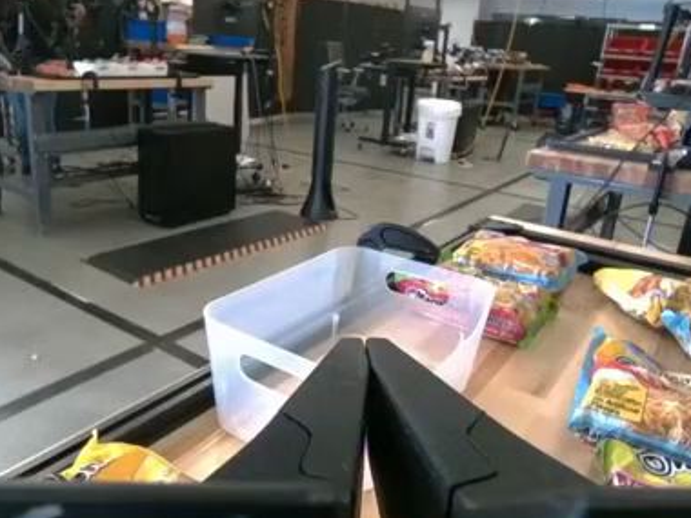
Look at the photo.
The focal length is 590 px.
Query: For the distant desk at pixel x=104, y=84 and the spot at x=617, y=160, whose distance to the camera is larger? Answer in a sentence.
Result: From the camera's viewpoint, the farther of the distant desk at pixel x=104, y=84 and the spot at x=617, y=160 is the distant desk at pixel x=104, y=84.
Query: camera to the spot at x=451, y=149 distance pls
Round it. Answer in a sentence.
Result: The camera is separated from the spot at x=451, y=149 by 5.7 meters.
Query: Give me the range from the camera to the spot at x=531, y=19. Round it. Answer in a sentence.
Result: The spot at x=531, y=19 lies at roughly 5.3 meters from the camera.
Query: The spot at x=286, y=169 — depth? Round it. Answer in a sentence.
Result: The distance from the camera to the spot at x=286, y=169 is 4.8 meters.
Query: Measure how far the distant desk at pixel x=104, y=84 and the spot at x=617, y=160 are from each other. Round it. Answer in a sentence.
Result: The real-world distance between the distant desk at pixel x=104, y=84 and the spot at x=617, y=160 is approximately 2.6 meters.
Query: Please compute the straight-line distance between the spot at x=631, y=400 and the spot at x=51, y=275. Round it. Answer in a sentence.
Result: The straight-line distance between the spot at x=631, y=400 and the spot at x=51, y=275 is 2.8 meters.
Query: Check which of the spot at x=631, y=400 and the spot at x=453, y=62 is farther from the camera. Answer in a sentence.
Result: Between the spot at x=453, y=62 and the spot at x=631, y=400, the one that lies farther from the camera is the spot at x=453, y=62.
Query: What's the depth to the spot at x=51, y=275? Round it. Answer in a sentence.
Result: The distance between the camera and the spot at x=51, y=275 comes out to 2.7 meters.
